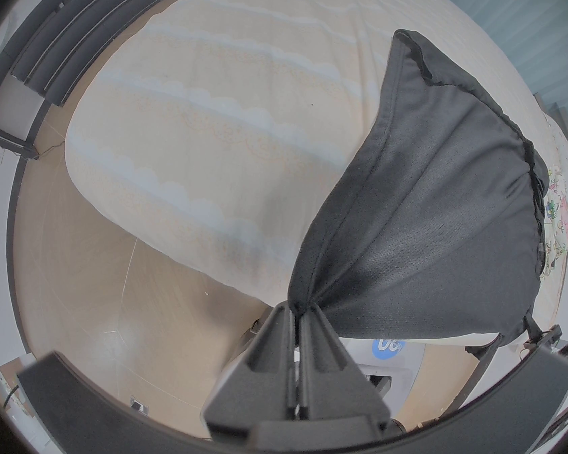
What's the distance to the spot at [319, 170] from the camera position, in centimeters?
11.8 centimeters
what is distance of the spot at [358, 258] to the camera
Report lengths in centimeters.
11.3 centimeters
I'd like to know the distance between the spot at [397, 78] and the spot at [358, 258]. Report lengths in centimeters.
18.1 centimeters
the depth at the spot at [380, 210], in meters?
0.111 meters
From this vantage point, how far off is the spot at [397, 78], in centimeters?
11.6 centimeters
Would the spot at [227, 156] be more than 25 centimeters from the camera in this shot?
nope
